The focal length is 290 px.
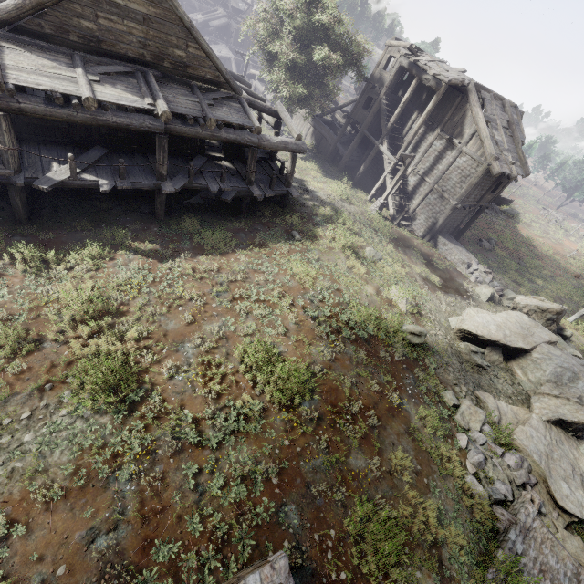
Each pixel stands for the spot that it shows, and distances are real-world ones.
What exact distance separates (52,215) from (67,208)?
2.40ft

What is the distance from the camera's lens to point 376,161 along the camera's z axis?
26297 mm

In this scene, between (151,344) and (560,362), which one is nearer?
(151,344)

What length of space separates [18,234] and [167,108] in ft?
22.5

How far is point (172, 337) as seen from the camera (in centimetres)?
889

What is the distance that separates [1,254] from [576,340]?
101 ft

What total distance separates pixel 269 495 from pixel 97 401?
454 centimetres

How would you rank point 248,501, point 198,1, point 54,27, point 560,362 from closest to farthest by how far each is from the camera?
point 248,501, point 54,27, point 560,362, point 198,1

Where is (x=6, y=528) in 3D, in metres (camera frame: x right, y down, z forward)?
(-4.96, 4.12, 5.08)

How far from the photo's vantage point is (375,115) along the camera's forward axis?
2373 cm

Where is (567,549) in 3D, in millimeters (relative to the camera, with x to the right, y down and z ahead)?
(7567, 7090, 8031)

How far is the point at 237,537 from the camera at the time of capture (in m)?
5.69

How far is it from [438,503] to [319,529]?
3.44 m

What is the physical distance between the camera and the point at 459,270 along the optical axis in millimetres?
21141

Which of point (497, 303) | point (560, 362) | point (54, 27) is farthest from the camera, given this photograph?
point (497, 303)

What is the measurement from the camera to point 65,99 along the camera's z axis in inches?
419

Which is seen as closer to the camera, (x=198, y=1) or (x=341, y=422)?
(x=341, y=422)

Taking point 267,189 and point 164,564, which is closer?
point 164,564

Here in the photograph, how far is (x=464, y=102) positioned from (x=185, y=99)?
18.9 metres

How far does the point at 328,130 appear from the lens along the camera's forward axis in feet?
92.6

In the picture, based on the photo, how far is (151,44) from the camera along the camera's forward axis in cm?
1094

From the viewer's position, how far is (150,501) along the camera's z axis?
19.0ft

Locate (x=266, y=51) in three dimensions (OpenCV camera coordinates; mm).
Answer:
(-1805, -17292, 21000)
